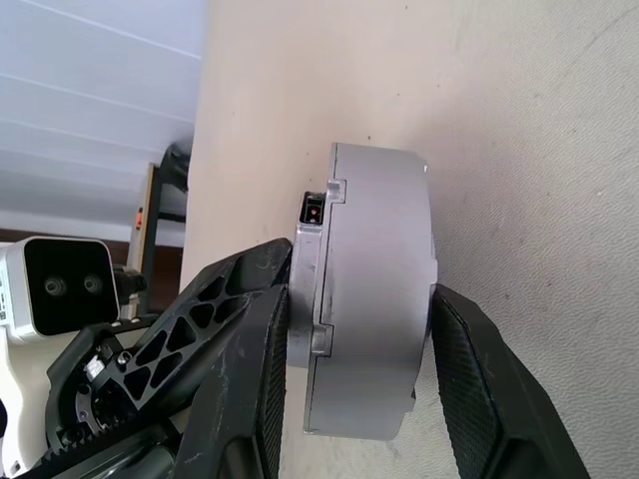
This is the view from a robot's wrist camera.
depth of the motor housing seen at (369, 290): 8.6 centimeters
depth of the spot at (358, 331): 8.6 centimeters
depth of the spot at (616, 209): 9.7 centimeters
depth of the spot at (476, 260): 12.9 centimeters
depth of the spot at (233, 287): 11.5 centimeters
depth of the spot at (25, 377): 13.6 centimeters
